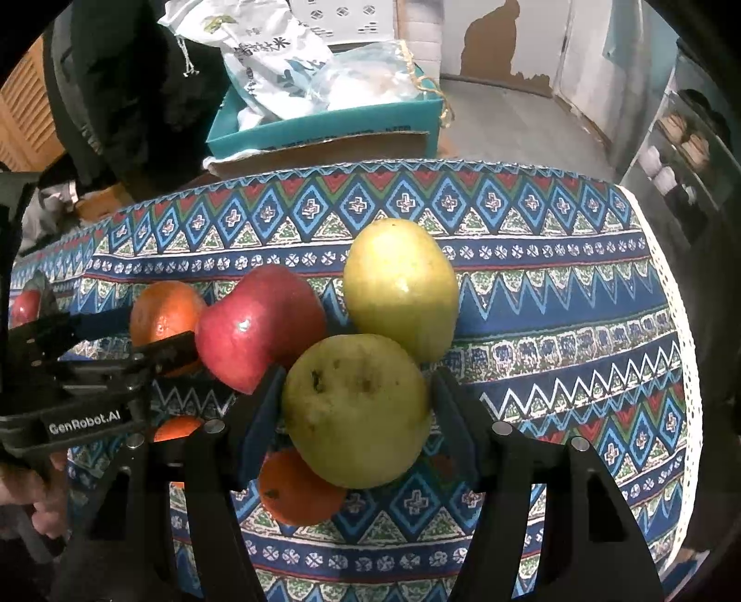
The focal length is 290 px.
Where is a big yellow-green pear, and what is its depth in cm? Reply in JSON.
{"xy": [399, 285], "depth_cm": 13.2}
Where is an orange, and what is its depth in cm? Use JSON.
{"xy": [168, 308], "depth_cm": 14.5}
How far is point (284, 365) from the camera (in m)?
0.128
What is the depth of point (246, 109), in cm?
41.4
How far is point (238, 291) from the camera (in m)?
0.130
